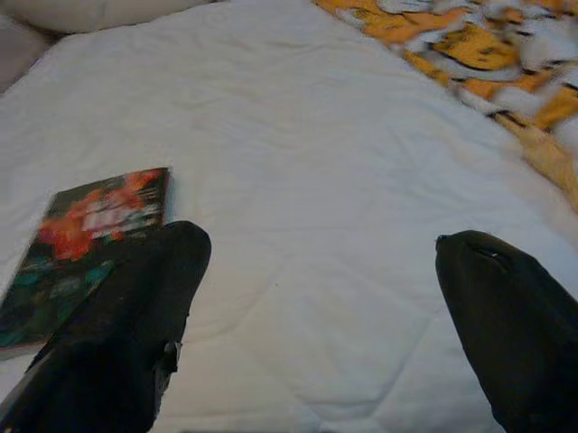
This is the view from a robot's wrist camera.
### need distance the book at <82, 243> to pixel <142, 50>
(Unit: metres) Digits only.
0.623

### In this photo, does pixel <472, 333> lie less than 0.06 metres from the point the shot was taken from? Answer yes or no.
no

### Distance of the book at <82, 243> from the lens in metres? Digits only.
0.363

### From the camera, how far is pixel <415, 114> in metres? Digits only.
0.459

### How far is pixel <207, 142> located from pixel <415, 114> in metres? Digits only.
0.271

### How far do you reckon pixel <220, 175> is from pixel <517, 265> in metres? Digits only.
0.388

